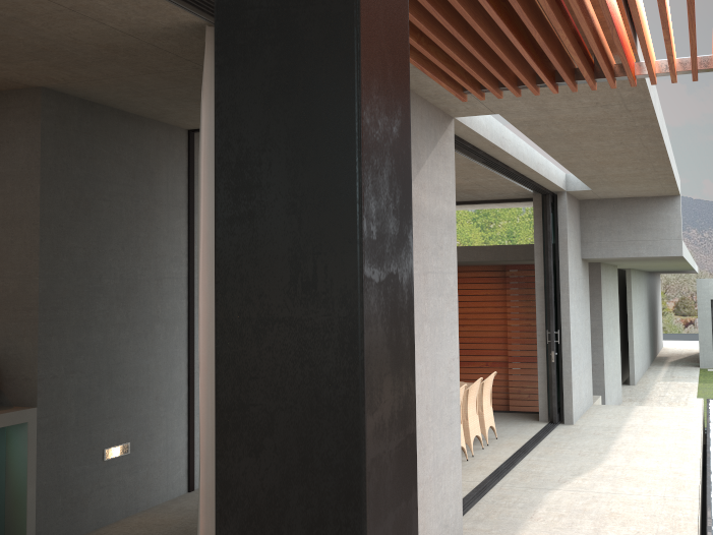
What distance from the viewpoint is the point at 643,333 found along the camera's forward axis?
26.6 meters

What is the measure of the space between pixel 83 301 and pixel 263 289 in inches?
227

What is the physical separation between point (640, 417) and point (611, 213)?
3099 millimetres

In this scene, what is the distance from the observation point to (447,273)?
6.74 meters

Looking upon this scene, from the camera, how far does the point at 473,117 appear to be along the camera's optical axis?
300 inches

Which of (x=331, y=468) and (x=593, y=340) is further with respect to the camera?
(x=593, y=340)

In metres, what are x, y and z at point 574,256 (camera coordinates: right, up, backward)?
(3.21, 0.16, -13.23)

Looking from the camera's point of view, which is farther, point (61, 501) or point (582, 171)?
point (582, 171)

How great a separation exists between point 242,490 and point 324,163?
10.0 inches

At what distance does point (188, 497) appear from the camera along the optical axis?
717 cm

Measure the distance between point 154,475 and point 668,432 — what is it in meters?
7.46

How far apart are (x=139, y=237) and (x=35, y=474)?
189cm

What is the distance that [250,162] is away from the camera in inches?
27.1

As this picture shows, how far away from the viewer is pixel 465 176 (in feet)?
35.5

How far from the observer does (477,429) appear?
1056 cm

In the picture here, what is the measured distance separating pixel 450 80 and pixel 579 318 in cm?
905

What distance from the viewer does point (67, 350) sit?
6.01 metres

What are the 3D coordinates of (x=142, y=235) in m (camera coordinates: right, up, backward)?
(-1.61, 0.24, -6.82)

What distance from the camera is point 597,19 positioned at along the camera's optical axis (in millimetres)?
4304

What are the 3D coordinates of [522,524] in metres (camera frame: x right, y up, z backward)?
(1.35, -2.09, -7.43)

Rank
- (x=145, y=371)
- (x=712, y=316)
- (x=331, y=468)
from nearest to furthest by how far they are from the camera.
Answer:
(x=331, y=468) → (x=145, y=371) → (x=712, y=316)

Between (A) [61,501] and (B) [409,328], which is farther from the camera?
(A) [61,501]

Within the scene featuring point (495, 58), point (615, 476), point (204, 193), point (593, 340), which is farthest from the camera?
point (593, 340)
